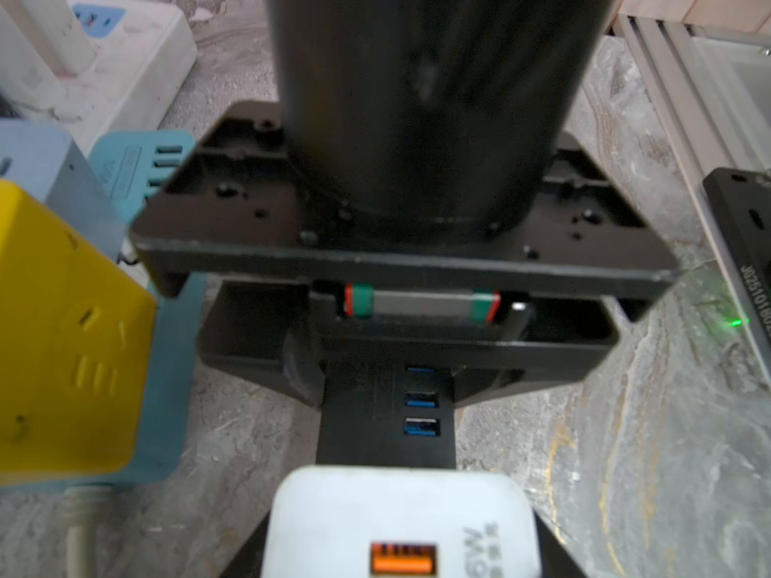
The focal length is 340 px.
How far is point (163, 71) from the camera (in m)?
0.216
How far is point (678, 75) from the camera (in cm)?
30.2
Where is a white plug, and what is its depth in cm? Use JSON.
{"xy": [394, 507], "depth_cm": 6.3}
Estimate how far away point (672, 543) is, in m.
0.138
